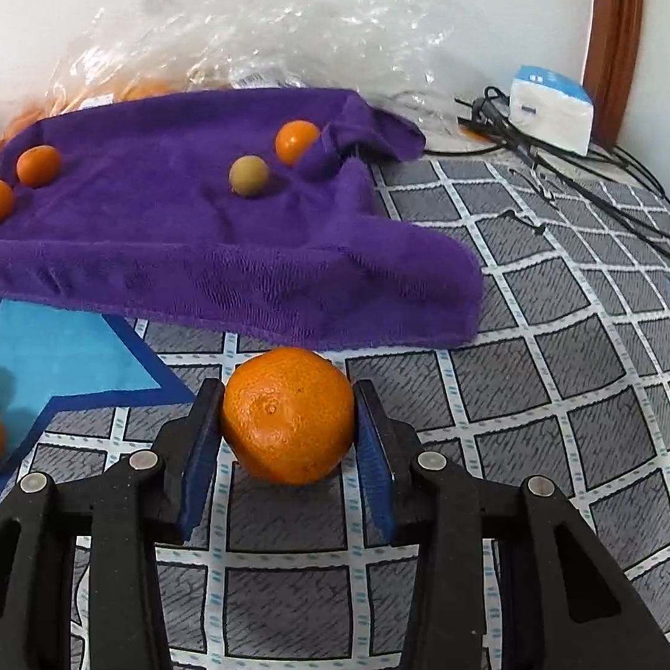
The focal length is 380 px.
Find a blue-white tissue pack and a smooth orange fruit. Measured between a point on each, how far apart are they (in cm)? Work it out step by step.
Blue-white tissue pack: at (552, 108), depth: about 25.6 cm
Smooth orange fruit: at (288, 402), depth: about 9.6 cm
Gap across the image: about 32.3 cm
Depth gap = 25.6 - 9.6 = 16.0 cm
Straight-line distance = sqrt(gap across the image^2 + depth gap^2) = sqrt(32.3^2 + 16.0^2) = 36.0 cm
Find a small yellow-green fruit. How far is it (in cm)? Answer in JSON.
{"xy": [248, 175], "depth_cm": 20.5}
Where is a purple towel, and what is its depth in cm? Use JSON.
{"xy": [139, 227], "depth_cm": 20.4}
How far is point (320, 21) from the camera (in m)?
0.30
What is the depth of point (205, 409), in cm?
9.7
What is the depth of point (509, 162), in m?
0.25
